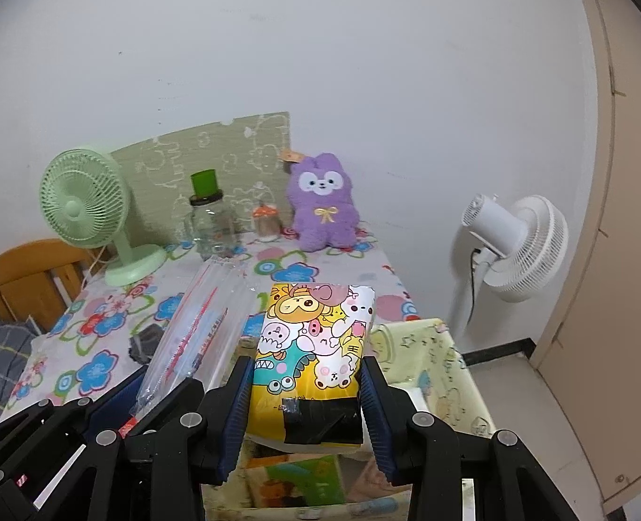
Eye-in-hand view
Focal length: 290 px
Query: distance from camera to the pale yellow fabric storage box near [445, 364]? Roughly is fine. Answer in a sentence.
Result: The estimated depth of the pale yellow fabric storage box near [445, 364] from the camera is 22 centimetres.
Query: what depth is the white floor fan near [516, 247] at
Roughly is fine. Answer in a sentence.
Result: Looking through the camera, the white floor fan near [516, 247] is about 58 centimetres away.
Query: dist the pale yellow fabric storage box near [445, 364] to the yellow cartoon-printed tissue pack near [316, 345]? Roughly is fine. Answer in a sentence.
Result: The 3D distance between the pale yellow fabric storage box near [445, 364] and the yellow cartoon-printed tissue pack near [316, 345] comes to 16 centimetres.
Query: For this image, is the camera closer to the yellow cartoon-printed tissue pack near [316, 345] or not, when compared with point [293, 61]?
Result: yes
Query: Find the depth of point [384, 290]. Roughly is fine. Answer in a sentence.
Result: Relative to the camera, point [384, 290] sits at a depth of 46 centimetres.
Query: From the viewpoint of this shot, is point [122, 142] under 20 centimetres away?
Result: no
